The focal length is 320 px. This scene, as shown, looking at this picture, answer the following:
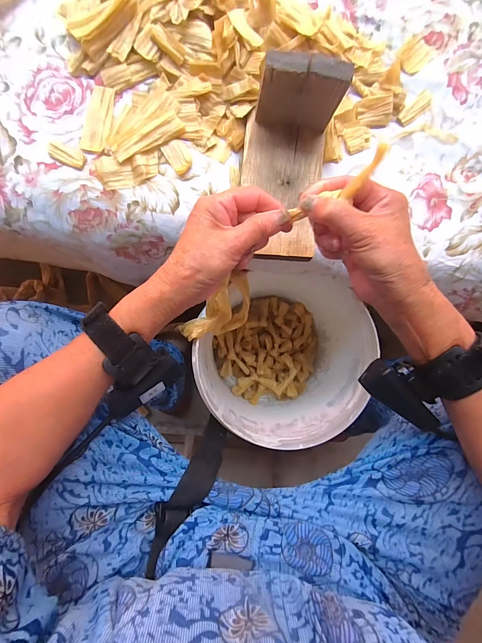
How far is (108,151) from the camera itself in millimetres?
342

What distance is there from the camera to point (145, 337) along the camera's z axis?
0.25m

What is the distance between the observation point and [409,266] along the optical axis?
0.23 metres

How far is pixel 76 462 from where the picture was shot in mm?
274

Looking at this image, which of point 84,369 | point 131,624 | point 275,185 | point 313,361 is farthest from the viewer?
point 313,361

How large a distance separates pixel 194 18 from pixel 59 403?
393 millimetres

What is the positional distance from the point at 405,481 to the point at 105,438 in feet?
0.93

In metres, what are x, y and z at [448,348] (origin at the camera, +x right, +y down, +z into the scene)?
(0.156, 0.021, 0.238)

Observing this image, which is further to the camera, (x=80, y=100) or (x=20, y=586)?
(x=80, y=100)

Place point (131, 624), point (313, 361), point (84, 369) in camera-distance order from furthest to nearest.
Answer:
point (313, 361)
point (84, 369)
point (131, 624)

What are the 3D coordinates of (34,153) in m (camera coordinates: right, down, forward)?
(-0.217, -0.176, 0.337)

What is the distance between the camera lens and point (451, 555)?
0.28 meters

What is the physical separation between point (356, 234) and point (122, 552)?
333 millimetres

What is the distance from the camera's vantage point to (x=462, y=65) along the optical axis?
0.35 metres

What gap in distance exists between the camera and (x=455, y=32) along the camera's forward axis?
14.11 inches

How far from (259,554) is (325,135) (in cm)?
41.7

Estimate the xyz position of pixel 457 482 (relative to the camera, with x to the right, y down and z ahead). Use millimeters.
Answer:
(196, 145, 284)

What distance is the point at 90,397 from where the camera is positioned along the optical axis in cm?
24.2

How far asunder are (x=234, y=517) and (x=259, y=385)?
14.29 inches

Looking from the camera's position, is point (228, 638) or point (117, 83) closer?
point (228, 638)

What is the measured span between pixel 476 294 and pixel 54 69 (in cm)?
54.1

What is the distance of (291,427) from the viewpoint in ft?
1.66
